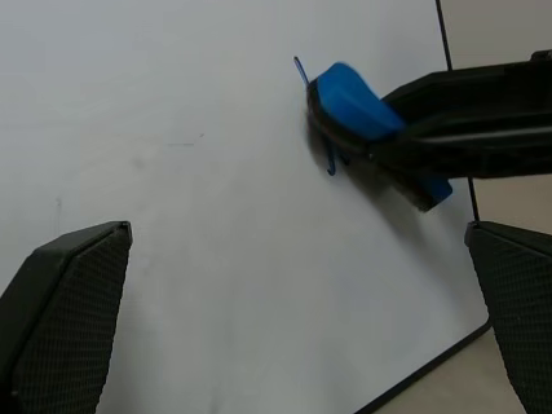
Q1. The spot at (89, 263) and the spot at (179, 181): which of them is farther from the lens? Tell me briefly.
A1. The spot at (179, 181), it's more distant.

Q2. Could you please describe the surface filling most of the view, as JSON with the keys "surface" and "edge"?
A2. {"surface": "smooth white board or tabletop with faint marks", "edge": "black"}

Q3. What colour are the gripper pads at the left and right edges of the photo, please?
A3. Black or very dark grey

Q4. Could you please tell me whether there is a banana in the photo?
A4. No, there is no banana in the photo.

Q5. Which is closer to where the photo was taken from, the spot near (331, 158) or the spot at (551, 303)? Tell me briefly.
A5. The spot at (551, 303), by the look of it.

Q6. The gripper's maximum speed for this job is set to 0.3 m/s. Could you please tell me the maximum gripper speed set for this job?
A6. The maximum gripper speed is set to 0.3 m/s.

